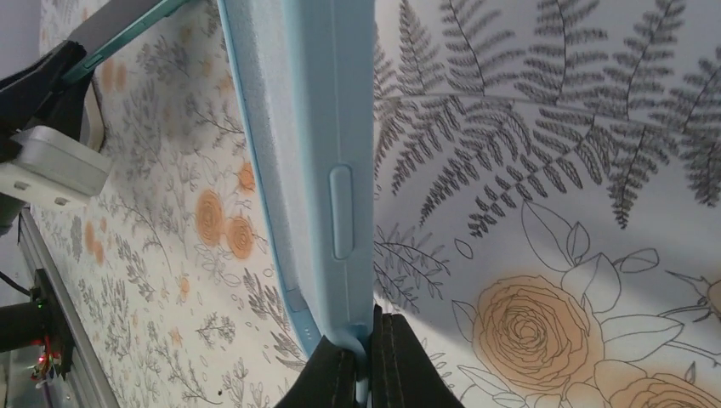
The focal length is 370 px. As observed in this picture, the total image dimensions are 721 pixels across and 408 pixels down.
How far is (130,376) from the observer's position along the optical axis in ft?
1.190

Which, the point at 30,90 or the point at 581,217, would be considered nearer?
the point at 581,217

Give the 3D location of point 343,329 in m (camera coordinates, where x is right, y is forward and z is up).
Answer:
(-0.003, 0.069, -0.023)

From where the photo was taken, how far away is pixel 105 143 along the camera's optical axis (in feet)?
1.309

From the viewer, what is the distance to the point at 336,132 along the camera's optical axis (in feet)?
0.172

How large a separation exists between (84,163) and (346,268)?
0.222m

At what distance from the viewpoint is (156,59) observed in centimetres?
30.7

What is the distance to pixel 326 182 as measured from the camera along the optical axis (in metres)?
0.055

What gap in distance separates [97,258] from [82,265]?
0.221ft

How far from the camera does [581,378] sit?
0.369 ft

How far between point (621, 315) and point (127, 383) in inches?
17.13

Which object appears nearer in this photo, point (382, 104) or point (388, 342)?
point (388, 342)

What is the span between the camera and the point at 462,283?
13.6cm

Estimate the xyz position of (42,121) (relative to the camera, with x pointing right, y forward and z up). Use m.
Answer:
(-0.223, 0.252, 0.059)

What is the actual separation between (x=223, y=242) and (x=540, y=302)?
197 millimetres

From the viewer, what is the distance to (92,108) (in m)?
0.396

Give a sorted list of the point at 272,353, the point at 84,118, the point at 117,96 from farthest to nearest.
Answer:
the point at 84,118, the point at 117,96, the point at 272,353

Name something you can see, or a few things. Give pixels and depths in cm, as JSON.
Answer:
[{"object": "light blue phone case", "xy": [315, 127], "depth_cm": 5.1}]
